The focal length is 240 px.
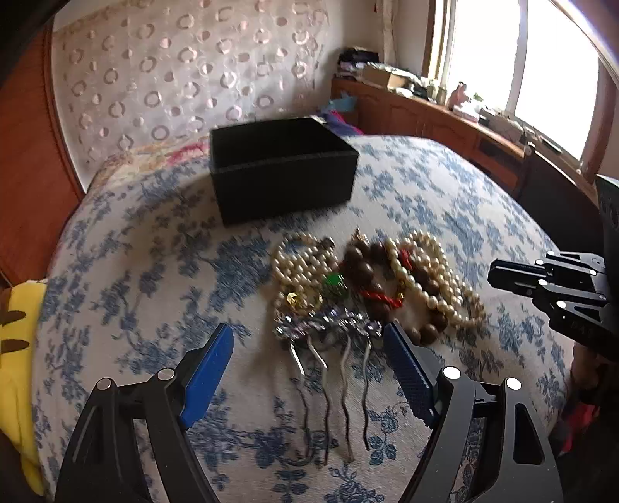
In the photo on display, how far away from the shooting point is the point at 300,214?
219 millimetres

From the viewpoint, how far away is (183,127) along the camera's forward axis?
1.544m

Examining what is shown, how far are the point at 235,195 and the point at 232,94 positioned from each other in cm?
200.0

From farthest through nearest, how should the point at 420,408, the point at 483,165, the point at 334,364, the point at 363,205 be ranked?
the point at 483,165 > the point at 363,205 > the point at 334,364 > the point at 420,408

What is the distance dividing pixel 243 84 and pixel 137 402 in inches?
85.43

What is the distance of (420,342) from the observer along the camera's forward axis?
0.455 feet

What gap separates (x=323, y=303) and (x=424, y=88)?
1982 mm

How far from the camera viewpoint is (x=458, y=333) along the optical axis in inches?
5.65

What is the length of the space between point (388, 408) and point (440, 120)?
5.003ft

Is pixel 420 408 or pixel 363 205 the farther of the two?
pixel 363 205

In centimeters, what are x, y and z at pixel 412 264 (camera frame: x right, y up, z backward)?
(7.9, -0.1, -17.0)

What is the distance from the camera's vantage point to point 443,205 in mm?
247

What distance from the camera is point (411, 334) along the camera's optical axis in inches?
5.37

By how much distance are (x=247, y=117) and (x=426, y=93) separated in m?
1.506

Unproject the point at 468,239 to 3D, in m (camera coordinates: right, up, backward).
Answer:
(0.169, 0.025, -0.211)

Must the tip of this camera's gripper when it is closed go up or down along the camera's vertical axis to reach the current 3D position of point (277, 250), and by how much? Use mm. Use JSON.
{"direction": "up", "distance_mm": 45}

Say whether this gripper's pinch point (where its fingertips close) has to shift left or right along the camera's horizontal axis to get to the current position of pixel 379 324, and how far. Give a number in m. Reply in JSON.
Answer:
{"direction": "right", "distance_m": 0.044}

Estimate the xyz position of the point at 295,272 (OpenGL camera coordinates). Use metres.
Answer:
(-0.010, -0.007, -0.167)

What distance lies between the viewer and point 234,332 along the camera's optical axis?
0.141 meters

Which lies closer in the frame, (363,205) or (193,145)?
(363,205)

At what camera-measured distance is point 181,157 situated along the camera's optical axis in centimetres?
93.6

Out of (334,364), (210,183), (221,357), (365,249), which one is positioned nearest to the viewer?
(221,357)

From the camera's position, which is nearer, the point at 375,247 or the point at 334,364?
the point at 334,364

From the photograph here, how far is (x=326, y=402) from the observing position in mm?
116

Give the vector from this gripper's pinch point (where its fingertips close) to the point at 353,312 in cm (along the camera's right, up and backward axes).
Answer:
(2.9, 0.2, -2.3)

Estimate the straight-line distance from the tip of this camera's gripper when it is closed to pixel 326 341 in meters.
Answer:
0.020

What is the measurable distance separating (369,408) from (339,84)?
2342 millimetres
